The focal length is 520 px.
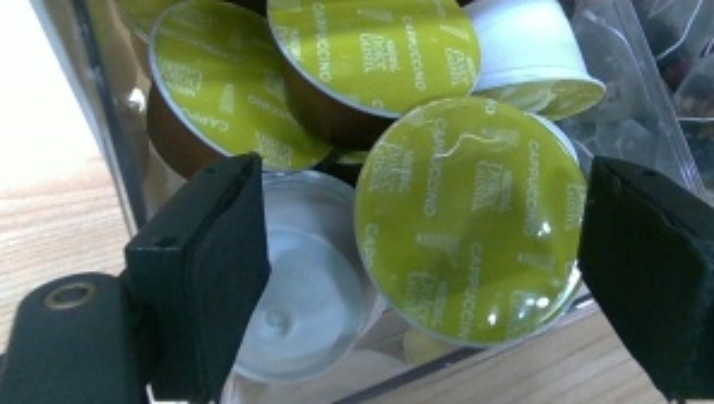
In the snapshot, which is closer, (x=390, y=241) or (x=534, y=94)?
(x=390, y=241)

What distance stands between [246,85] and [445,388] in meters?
0.118

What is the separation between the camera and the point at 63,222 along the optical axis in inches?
8.24

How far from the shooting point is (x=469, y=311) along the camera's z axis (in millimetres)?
103

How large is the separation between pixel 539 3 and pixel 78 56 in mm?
110

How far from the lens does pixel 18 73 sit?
25.5cm

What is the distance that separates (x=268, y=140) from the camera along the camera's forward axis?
0.428ft

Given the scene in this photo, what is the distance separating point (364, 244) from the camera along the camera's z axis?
0.342ft

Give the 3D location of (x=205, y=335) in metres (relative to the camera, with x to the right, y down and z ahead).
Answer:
(-0.021, 0.019, 0.074)

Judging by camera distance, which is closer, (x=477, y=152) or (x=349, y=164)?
(x=477, y=152)

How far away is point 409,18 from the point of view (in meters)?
0.125

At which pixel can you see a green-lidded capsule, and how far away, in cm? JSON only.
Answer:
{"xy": [469, 234], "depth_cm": 10.5}

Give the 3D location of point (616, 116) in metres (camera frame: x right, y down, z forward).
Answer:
(0.086, -0.028, 0.167)

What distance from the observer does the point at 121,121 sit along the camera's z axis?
0.101 m

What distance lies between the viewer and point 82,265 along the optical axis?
0.199 metres

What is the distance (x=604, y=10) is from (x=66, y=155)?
21.7 cm

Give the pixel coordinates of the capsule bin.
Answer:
[123, 210]

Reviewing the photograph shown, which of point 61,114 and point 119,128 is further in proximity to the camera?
point 61,114
